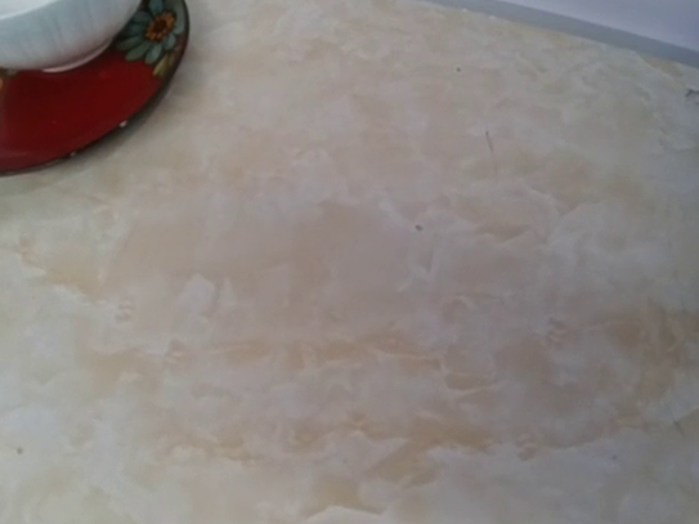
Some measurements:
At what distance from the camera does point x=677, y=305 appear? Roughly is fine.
10 inches.
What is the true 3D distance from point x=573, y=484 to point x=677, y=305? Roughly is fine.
4 inches.
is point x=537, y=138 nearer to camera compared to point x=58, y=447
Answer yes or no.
No.
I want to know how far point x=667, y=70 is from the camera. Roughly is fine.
13 inches.
